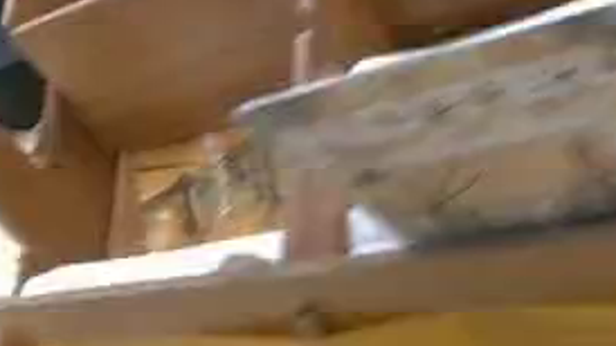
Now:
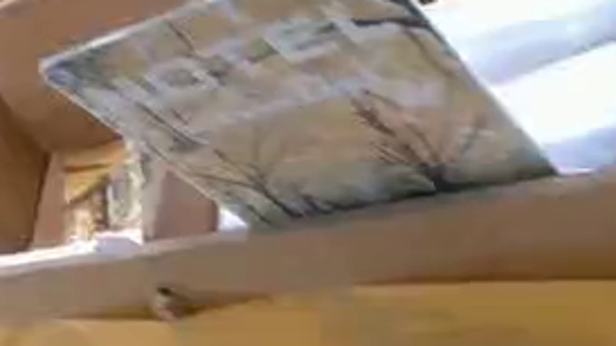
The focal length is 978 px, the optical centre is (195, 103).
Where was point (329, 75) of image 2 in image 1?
[552, 114]
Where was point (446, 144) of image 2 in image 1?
out of view
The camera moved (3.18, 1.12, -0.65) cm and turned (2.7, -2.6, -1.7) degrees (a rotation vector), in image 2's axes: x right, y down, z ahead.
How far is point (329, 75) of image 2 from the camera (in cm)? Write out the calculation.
Match in image 1: (552, 114)
Lens distortion: small
Corrected for the turn = (552, 114) rotated by (-2.7, 2.6, 1.7) degrees = (603, 172)
Shift in x = 603 - 329 = 274 px
Pixels from centre = 603 - 195 = 408 px
Depth = (focal length * move right - pixels from centre * move ahead) / shift = (978 * 3.18 - 408 * (-0.65)) / 274 = (3110.04 - (-265.2)) / 274 = 3375.24 / 274 = 12.3 cm
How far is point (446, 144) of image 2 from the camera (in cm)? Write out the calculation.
Match in image 1: out of view, so can't triangulate
Depth by eye: about 13.1 cm
